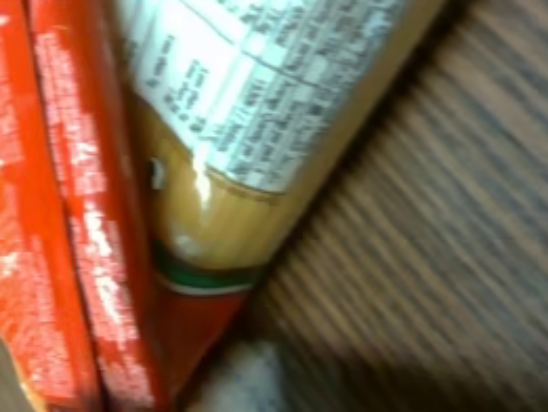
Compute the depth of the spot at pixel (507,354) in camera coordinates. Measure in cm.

9.8

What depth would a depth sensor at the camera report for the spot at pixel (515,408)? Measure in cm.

9.8

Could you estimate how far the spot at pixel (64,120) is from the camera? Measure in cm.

9.0

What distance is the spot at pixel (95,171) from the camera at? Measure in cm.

9.0

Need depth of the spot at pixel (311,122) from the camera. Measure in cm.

8.9

